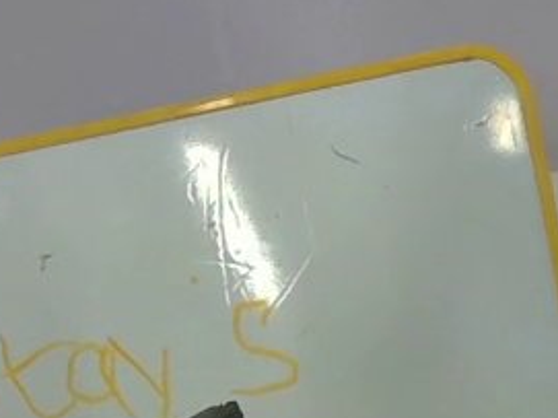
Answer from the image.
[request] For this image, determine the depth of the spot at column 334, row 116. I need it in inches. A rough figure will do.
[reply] Maybe 15 inches.
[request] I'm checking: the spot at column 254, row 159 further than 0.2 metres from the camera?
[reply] yes
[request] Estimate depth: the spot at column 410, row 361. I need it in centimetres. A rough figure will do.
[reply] I'd estimate 37 centimetres.
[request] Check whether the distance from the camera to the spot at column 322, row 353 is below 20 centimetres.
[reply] no
